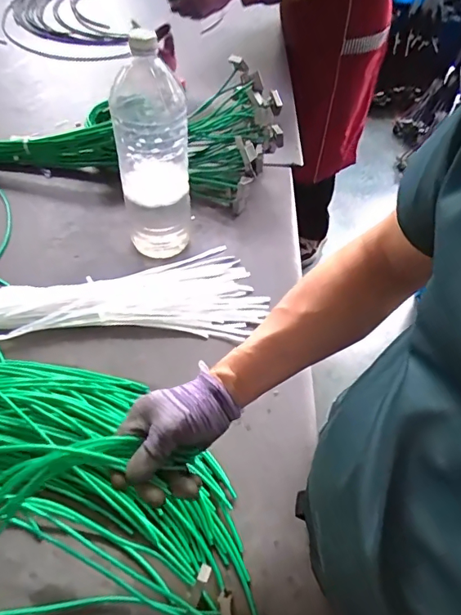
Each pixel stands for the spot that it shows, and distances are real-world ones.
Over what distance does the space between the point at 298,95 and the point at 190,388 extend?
2.985 ft

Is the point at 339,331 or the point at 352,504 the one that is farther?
the point at 339,331

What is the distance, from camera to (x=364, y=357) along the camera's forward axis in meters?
0.638

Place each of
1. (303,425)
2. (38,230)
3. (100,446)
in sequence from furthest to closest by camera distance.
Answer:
(38,230)
(303,425)
(100,446)

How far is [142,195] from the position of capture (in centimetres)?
67.3

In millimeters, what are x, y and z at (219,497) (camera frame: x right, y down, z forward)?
(-12, 215, 539)

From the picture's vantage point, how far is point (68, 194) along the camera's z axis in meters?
0.857

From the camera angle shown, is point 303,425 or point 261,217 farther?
point 261,217

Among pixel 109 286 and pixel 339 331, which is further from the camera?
pixel 109 286

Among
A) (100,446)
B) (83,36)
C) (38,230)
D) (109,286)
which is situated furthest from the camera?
(83,36)

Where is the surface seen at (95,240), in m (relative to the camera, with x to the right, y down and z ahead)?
(-0.227, -0.113, 0.798)

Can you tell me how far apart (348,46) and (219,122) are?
0.537m

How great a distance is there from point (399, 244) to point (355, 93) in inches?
40.67

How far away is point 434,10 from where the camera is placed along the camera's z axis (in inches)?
84.27

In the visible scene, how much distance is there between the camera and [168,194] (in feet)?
2.185

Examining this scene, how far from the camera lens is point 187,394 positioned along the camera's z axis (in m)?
0.446

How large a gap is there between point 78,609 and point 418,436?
402 millimetres

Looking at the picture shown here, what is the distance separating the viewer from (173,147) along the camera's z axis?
0.619 meters

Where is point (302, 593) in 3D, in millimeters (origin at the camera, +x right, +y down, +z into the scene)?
(73, 292, 487)

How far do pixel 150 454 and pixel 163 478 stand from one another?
30 millimetres

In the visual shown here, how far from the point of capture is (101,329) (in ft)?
2.196

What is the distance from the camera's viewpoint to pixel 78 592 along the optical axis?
485mm

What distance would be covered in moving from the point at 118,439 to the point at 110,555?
0.145 metres
